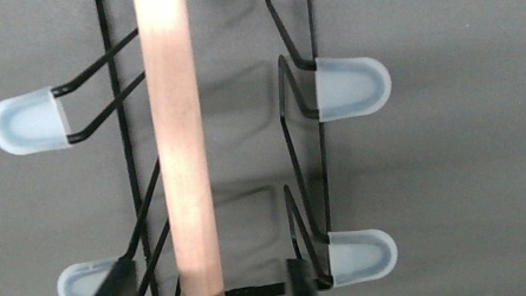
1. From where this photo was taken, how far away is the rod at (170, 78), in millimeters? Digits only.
122
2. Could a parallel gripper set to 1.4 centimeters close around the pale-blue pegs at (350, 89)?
No
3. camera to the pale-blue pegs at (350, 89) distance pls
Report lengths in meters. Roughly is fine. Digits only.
0.15
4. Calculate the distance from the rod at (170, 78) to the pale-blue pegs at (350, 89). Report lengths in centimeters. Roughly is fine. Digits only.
6
